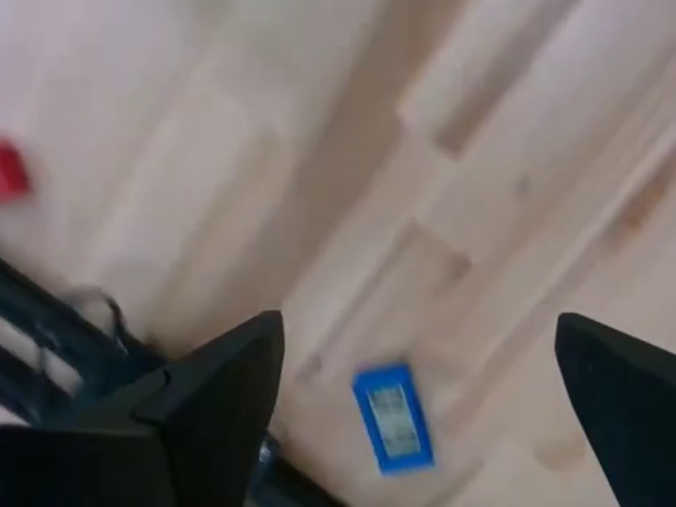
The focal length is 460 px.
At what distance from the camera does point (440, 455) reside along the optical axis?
286 mm

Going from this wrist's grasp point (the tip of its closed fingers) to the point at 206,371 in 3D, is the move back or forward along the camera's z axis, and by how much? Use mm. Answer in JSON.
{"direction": "back", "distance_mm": 32}

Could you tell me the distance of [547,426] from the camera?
274 millimetres

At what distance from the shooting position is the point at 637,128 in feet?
0.778

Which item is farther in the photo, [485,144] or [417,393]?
[417,393]

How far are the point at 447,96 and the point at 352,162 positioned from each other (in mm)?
63

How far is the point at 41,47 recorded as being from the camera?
270 mm

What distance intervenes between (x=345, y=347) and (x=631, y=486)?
0.213 metres

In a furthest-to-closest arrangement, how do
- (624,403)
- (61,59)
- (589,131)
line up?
(61,59), (589,131), (624,403)

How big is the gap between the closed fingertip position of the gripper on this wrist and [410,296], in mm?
164

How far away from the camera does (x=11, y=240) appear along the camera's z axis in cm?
29.4

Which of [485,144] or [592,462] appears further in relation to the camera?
[592,462]

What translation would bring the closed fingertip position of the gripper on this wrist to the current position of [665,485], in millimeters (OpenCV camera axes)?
(31, 15, -43)

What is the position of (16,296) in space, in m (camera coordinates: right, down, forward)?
(-0.191, 0.026, 0.286)

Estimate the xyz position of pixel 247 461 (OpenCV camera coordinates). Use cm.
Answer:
(-1.7, 3.9, 8.8)

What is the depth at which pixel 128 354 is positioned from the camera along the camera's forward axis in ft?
0.903

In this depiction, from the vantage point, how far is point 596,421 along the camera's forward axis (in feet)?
0.273

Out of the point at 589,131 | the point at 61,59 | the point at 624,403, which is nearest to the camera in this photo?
the point at 624,403

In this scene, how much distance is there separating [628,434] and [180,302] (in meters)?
0.259

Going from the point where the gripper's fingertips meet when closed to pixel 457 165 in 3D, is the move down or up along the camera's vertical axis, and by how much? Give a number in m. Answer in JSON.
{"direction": "up", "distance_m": 0.070}

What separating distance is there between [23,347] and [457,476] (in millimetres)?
283

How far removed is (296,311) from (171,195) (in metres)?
0.101

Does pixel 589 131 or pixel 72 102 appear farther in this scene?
pixel 72 102

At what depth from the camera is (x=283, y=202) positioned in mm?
269

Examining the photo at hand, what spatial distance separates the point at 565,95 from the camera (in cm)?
23.9

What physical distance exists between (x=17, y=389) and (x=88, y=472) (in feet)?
0.978

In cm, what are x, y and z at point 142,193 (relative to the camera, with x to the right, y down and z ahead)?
(-11.4, -3.5, 27.8)
